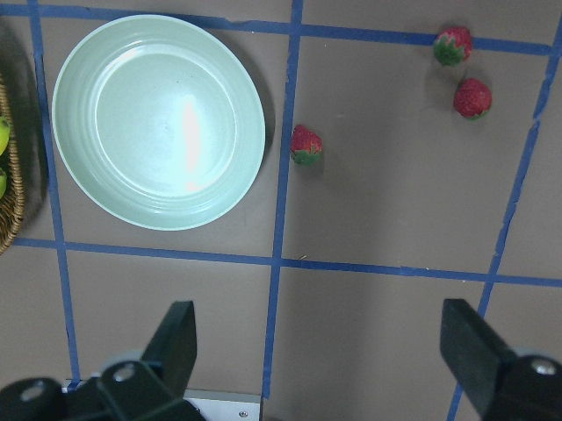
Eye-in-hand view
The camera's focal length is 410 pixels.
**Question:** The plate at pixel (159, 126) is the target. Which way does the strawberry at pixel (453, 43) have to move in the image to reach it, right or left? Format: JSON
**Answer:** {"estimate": "left"}

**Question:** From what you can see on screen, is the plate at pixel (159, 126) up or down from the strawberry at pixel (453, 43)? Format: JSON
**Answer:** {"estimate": "down"}

